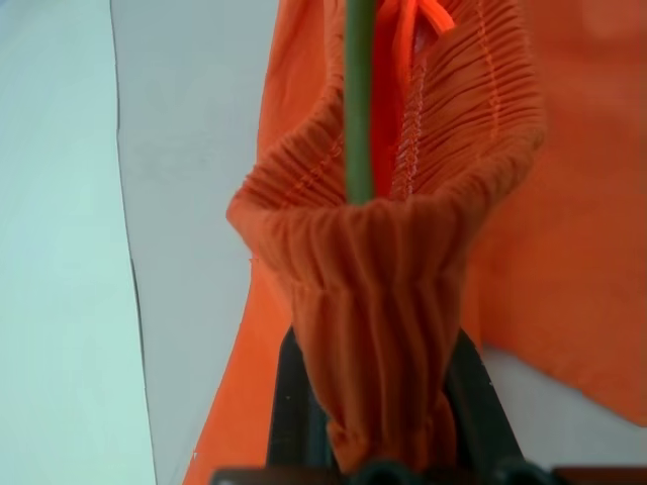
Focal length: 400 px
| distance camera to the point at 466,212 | 7.6 cm |
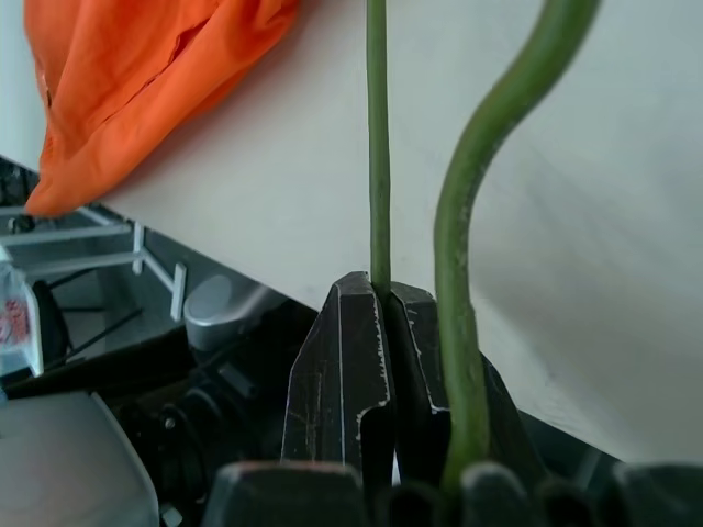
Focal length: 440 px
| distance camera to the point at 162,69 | 23.2 cm |
